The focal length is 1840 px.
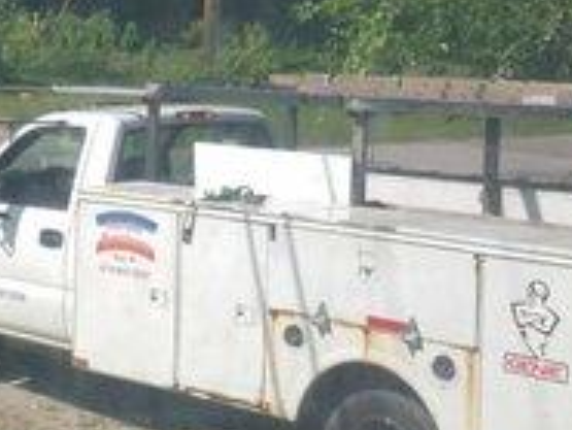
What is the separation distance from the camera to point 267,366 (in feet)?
25.3

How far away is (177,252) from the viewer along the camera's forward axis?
316 inches

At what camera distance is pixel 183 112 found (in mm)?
9346

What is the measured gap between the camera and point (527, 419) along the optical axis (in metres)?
6.87

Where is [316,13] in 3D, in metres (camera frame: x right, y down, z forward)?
(0.28, -1.82, 16.64)

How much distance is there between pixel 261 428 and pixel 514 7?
21.1ft

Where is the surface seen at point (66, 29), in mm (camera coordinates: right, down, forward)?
(-2609, -2206, 21723)

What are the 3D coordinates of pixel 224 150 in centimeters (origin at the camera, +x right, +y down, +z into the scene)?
(-29, -31, 878)

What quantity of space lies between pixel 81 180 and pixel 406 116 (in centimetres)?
168

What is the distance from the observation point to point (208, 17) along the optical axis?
20.8 metres

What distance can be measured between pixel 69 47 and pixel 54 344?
41.4 feet

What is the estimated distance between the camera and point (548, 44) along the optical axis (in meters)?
14.3

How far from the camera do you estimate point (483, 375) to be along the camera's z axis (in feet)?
22.8

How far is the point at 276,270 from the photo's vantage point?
25.0 feet

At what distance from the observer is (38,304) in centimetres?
906

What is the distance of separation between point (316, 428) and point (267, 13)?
11.7m
